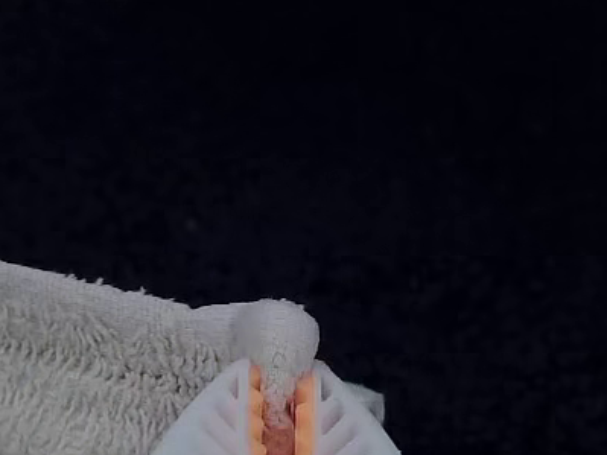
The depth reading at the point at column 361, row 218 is 0.223 metres.
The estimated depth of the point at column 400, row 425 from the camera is 0.190 metres.
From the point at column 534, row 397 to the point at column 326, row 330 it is 0.054 metres.
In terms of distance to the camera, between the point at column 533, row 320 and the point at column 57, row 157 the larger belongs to the point at column 57, row 157.
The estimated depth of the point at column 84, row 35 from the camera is 0.267 metres.
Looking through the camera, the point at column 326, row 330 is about 0.204 metres away.
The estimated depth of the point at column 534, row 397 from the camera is 0.193 metres.
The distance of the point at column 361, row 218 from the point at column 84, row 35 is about 0.116 metres.
